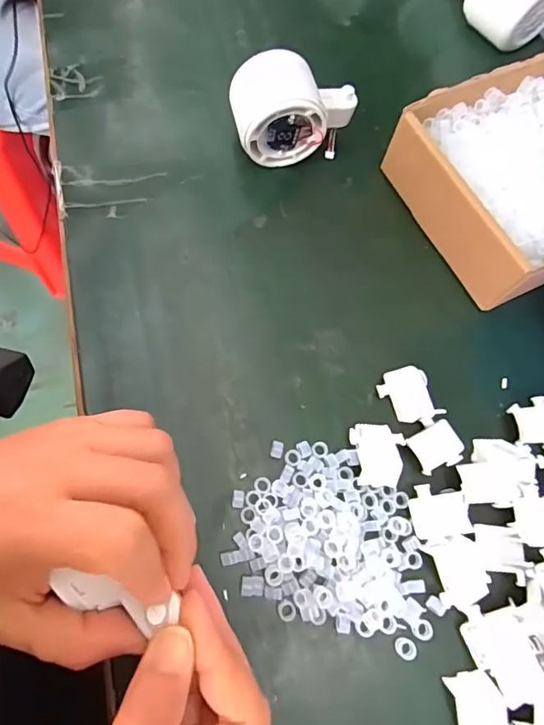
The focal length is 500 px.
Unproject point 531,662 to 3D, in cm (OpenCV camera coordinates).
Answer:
(11.8, 13.8, 25.5)

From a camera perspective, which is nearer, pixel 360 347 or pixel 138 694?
pixel 138 694

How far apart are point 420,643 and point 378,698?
0.03 m

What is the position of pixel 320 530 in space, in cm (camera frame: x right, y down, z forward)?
(2.2, 8.3, 26.4)

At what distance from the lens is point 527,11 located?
0.37 meters

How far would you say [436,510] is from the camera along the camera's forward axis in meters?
0.28

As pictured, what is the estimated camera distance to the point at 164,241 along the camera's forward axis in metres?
0.32

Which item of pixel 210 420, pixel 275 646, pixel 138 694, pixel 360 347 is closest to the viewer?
pixel 138 694

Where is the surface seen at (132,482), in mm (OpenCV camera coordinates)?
(-54, 44, 187)

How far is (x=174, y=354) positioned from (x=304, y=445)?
0.09 meters

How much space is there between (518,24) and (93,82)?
1.091ft

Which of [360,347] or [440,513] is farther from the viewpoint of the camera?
[360,347]

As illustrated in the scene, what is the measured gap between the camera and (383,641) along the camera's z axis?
0.863ft

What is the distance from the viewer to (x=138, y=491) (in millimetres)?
185

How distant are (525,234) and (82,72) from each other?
13.13 inches

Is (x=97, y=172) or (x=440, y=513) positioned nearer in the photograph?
(x=440, y=513)

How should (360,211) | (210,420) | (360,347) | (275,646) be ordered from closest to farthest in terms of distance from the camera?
1. (275,646)
2. (210,420)
3. (360,347)
4. (360,211)

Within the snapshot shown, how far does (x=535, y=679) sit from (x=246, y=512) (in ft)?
0.50

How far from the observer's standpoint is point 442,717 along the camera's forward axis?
256mm

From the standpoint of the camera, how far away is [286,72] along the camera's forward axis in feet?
1.01

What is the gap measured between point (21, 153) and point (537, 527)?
2.734 feet

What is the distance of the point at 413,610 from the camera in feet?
0.88

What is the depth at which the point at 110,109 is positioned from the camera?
1.123ft
